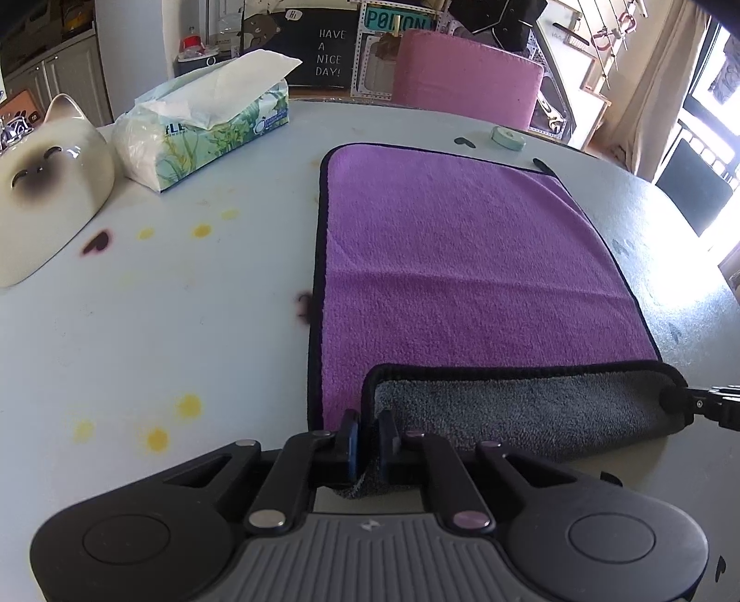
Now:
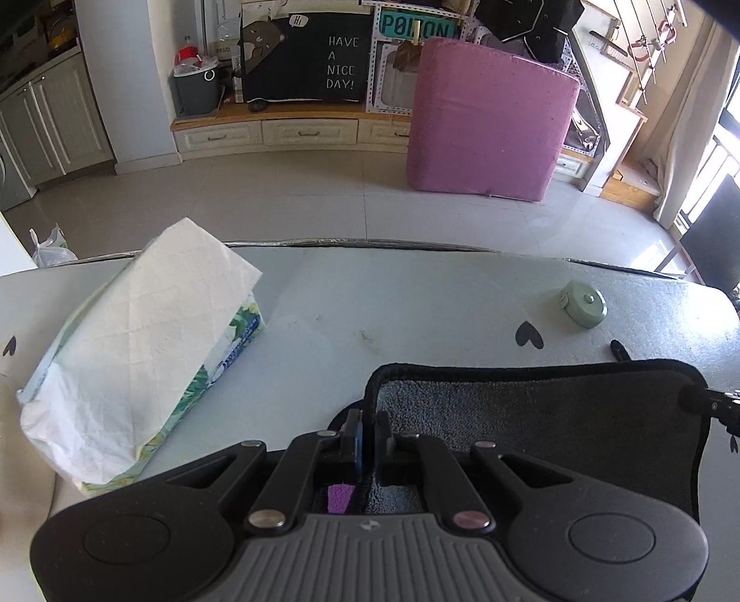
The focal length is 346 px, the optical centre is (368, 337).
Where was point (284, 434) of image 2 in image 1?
[299, 155]
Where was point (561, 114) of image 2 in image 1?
[526, 95]
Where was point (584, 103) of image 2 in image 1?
[550, 89]
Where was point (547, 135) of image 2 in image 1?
[514, 115]
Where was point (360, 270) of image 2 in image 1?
[349, 110]
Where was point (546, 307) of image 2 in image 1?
[477, 136]
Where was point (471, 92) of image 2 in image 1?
[444, 76]
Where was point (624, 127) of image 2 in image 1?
[589, 111]
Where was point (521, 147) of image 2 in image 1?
hidden
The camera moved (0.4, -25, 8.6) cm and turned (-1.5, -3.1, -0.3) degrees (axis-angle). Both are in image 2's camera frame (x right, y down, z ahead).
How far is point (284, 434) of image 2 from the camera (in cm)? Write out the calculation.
Same point in image 1: (299, 155)
Lens distortion: too large to triangulate
Estimated depth ≈ 21.4 cm
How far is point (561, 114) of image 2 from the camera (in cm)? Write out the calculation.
Same point in image 1: (526, 95)
Lens distortion: too large to triangulate
Estimated depth ≈ 117.8 cm
